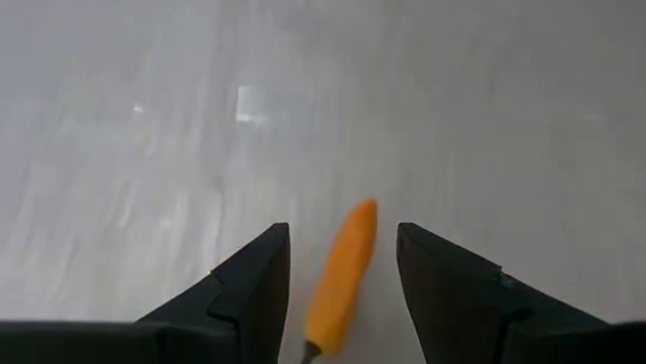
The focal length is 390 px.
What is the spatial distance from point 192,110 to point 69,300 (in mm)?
83

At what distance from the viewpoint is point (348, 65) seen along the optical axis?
0.18 metres

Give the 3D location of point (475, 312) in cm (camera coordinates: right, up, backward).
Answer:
(2.7, -2.3, -7.0)

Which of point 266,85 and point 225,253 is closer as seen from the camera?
point 225,253

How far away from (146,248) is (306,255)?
0.192 ft

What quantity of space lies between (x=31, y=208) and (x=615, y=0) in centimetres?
29.0

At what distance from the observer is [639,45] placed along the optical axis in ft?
0.66

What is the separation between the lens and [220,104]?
16.3 cm

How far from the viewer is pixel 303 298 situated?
14.2cm

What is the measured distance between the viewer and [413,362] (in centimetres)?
13.9

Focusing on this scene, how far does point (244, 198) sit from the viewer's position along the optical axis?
15.1 centimetres

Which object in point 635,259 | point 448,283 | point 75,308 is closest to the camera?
point 448,283

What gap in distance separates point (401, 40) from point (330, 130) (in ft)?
0.19

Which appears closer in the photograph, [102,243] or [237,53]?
[102,243]

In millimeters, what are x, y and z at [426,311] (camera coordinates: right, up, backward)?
(24, -30, -91)

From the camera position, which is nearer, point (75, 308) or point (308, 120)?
point (75, 308)

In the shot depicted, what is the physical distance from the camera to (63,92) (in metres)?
0.16

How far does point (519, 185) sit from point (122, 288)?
16.1 centimetres

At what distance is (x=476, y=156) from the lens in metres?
0.17

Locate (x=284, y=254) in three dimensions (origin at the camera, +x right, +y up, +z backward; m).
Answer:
(-0.009, -0.016, -0.088)

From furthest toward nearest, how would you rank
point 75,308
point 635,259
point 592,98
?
point 592,98, point 635,259, point 75,308

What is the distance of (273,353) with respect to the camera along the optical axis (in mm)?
83

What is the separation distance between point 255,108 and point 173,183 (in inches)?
1.79
